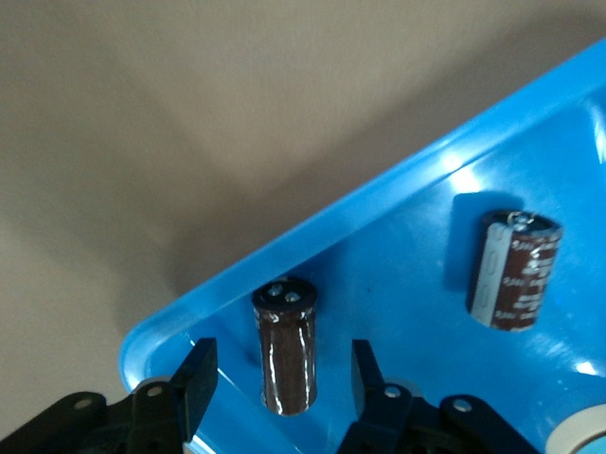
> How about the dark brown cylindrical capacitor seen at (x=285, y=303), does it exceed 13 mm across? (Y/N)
Y
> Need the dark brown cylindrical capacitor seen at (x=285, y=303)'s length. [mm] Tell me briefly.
Best guess, 65 mm.
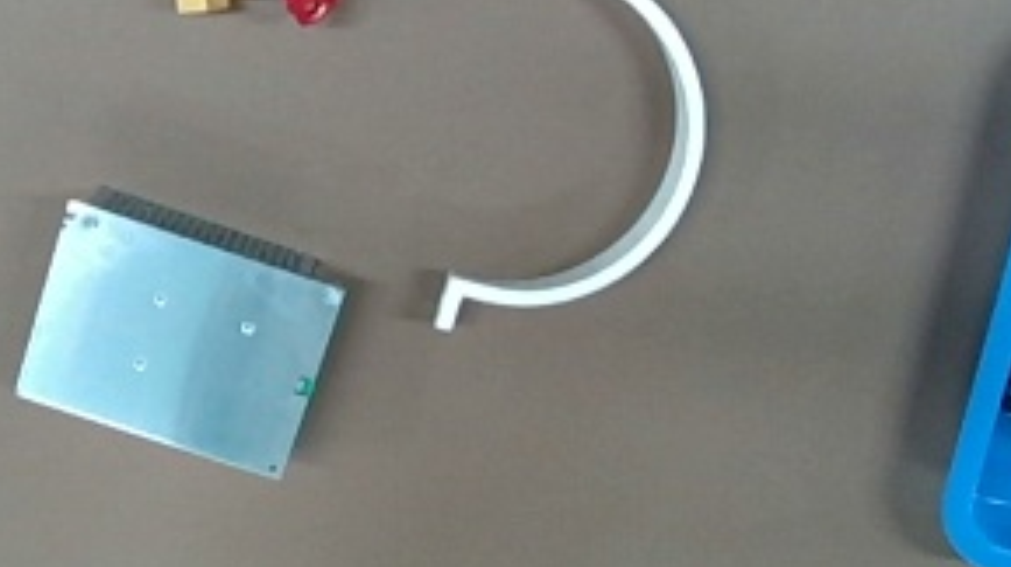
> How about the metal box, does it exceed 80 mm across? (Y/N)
Y
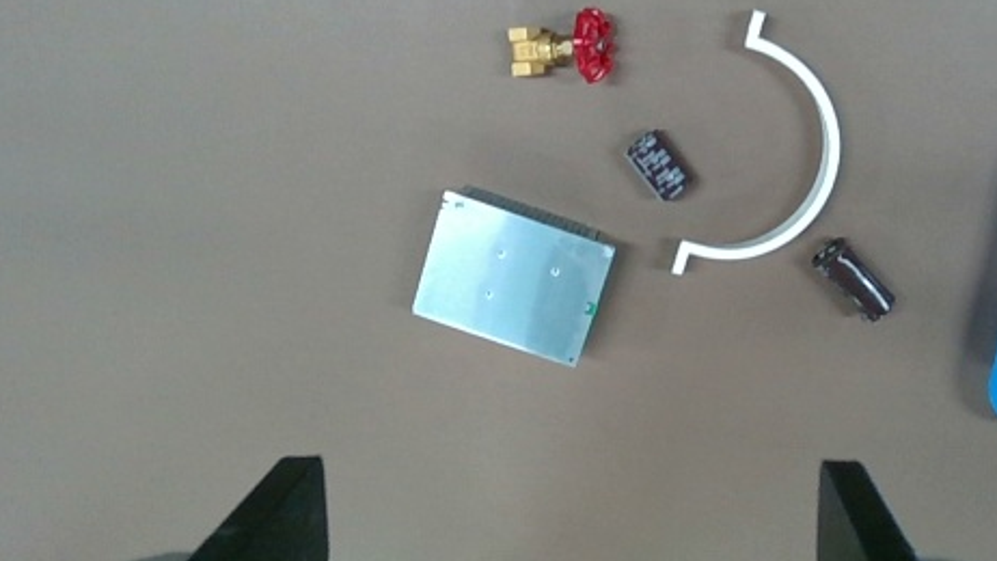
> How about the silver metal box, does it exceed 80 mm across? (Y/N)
Y
